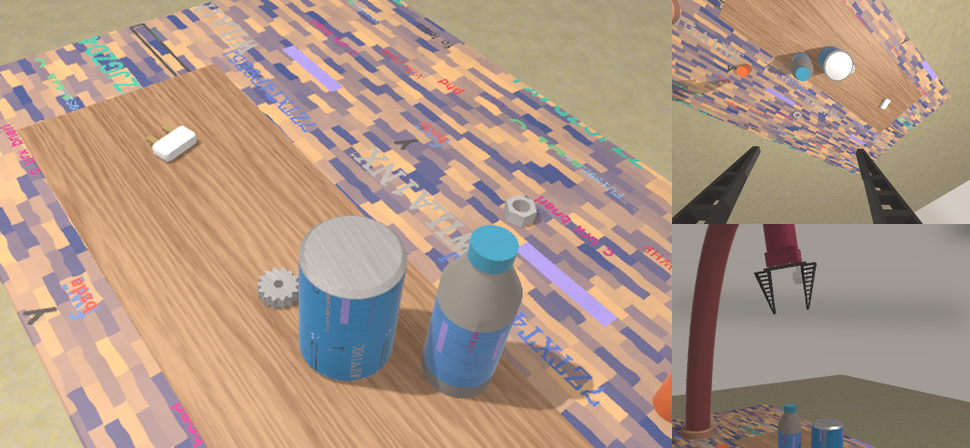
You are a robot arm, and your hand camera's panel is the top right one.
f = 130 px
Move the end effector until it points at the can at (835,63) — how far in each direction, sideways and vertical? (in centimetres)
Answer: Right: 3.9 cm and up: 1.0 cm
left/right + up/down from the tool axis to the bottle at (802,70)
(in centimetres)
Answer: Left: 3.4 cm and up: 0.5 cm
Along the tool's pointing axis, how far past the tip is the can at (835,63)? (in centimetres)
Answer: 26.0 cm
